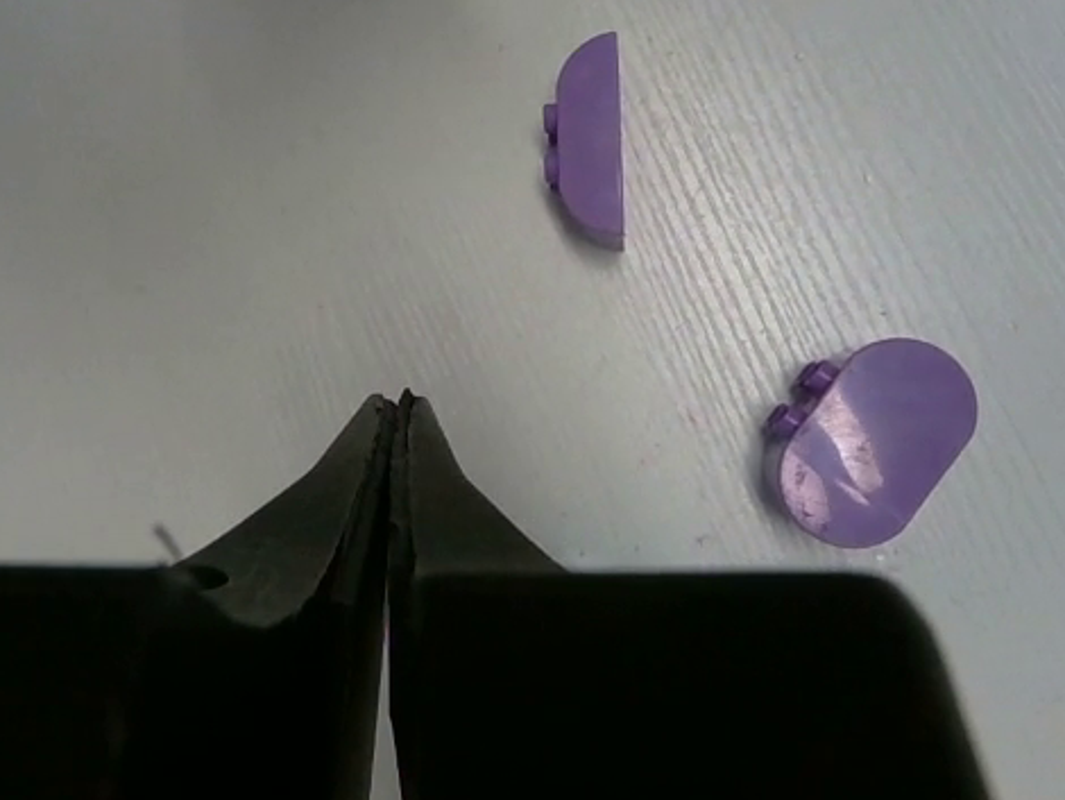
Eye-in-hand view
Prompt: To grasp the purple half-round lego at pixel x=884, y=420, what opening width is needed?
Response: 1.9 inches

